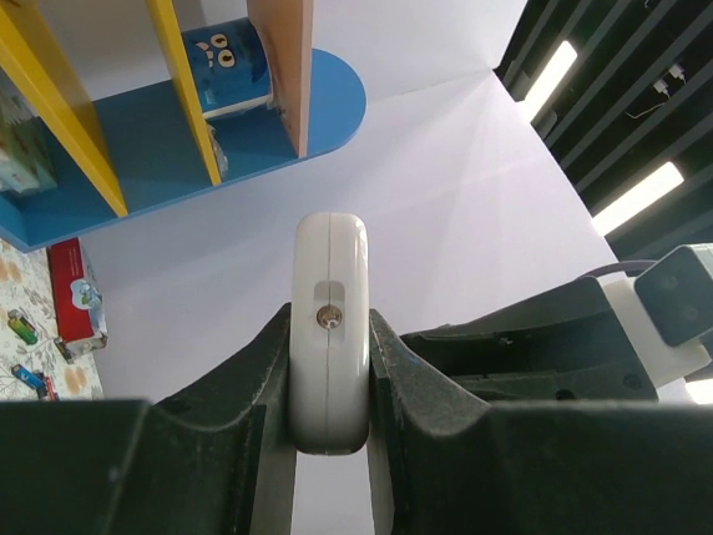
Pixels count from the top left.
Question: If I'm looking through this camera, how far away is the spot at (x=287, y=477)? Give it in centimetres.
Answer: 11.4 centimetres

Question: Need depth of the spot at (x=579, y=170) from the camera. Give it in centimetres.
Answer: 267.5 centimetres

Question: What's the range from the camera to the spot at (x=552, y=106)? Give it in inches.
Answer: 105.3 inches

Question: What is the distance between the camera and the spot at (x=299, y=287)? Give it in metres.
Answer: 0.102 metres

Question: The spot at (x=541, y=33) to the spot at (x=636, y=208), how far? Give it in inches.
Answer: 41.4 inches

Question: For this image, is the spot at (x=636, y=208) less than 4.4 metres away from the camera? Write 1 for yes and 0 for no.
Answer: 1

